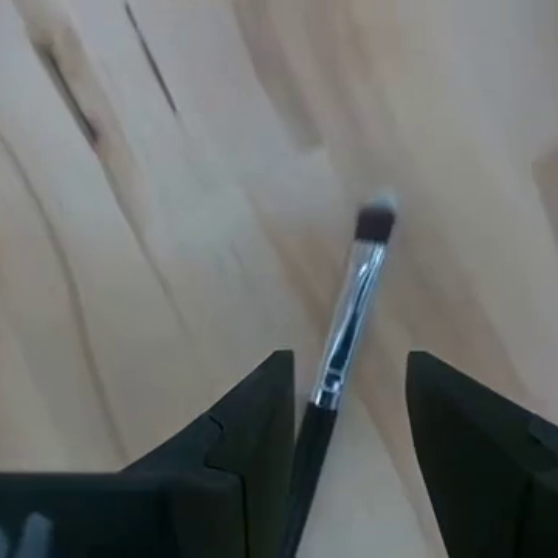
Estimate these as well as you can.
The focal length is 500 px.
Say how the jaws should travel, in their own frame, to arrive at the thin brush at <346, 316>. No need to be exact.
0 millimeters left / 4 millimeters up / 18 millimeters forward
